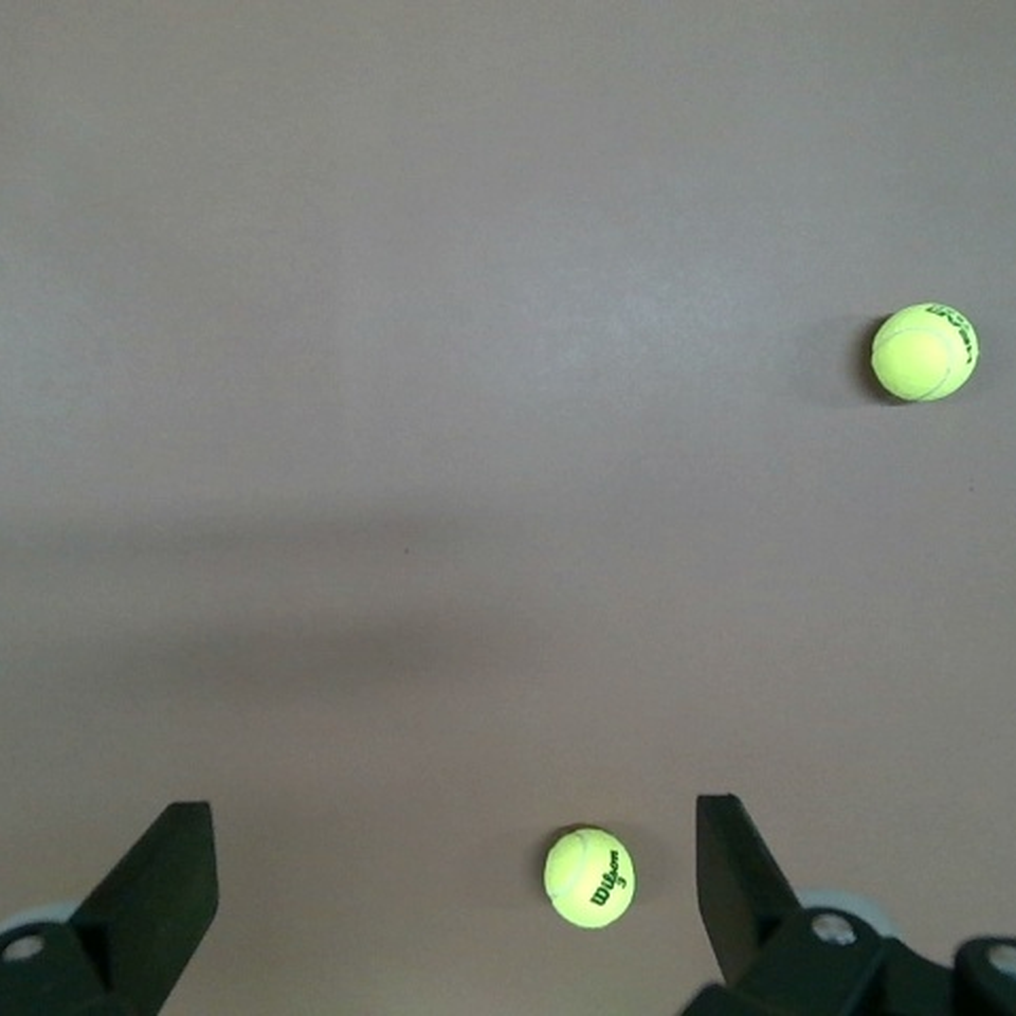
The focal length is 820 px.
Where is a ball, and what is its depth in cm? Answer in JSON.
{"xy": [926, 350], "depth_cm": 54.9}
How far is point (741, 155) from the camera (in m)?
0.578
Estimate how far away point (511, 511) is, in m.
0.612
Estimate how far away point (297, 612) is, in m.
0.620
